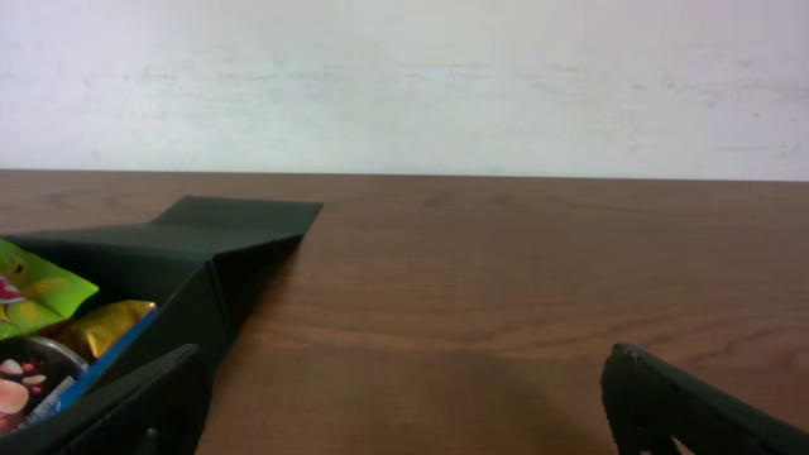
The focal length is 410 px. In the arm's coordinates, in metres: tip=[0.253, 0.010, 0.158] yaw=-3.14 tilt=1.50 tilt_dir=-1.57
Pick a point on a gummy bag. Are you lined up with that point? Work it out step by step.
Gummy bag: pixel (43, 292)
Where the gripper would land if lowered straight down: below the picture
Gap right in the picture ≈ -0.237 m
Gap up in the picture ≈ 0.143 m
Picture right, in the arm's axes = (cos(yaw), sin(yaw)) = (cos(-3.14), sin(-3.14)) = (-1.000, -0.002)
Picture up, in the arm's axes = (-sin(yaw), cos(yaw)) = (0.002, -1.000)
Move = gap right · picture right + gap up · picture up = -0.237 · (-1.000, -0.002) + 0.143 · (0.002, -1.000) = (0.237, -0.143) m
Goal = tip + move = (0.253, 0.010) + (0.237, -0.143) = (0.490, -0.133) m
Distance to move = √(0.237² + (-0.143)²) = 0.277 m
Lined up (within 0.02 m)? 0.277 ≥ 0.02, so no
